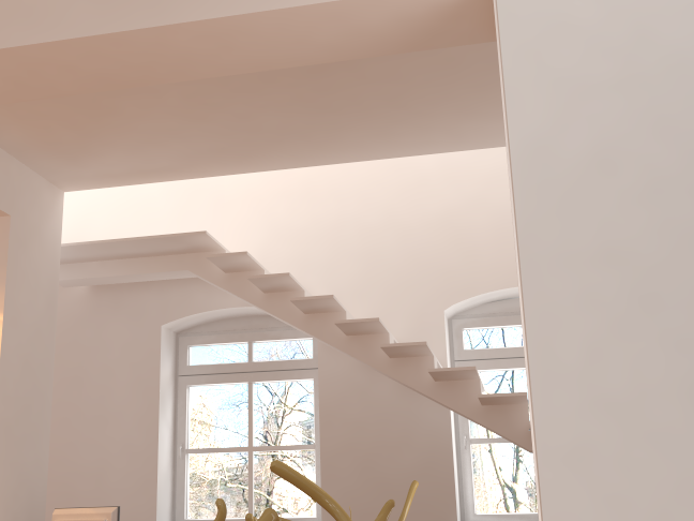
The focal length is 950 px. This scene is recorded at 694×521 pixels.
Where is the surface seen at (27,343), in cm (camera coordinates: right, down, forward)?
(-209, 54, 613)

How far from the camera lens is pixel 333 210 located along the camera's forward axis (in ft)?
25.2

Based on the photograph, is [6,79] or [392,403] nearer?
[6,79]

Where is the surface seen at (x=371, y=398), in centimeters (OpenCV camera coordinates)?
(18, 104, 724)

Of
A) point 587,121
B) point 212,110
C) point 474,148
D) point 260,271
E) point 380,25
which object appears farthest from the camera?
point 260,271

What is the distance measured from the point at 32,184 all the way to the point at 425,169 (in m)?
3.05

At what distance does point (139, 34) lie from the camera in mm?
3853

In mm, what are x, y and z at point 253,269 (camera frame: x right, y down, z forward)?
(-686, 66, 6923)

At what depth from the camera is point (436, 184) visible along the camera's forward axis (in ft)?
24.8

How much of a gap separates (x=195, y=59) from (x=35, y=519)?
3.51 meters

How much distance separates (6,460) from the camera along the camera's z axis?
5783 mm

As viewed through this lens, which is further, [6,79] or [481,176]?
[481,176]

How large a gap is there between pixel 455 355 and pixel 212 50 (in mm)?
4134

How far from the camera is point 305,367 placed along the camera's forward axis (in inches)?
304

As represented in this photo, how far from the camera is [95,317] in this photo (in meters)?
7.84

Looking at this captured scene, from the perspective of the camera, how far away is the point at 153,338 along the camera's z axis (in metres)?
7.69

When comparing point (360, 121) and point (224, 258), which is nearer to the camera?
point (360, 121)

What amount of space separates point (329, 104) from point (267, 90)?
409 mm

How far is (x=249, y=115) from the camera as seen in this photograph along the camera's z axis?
5627mm

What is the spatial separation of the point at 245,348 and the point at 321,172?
266 cm

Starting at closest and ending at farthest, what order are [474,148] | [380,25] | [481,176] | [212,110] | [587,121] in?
[587,121] → [380,25] → [212,110] → [474,148] → [481,176]

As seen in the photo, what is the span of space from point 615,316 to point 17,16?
3.73 m

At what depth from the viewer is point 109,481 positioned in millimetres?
7448
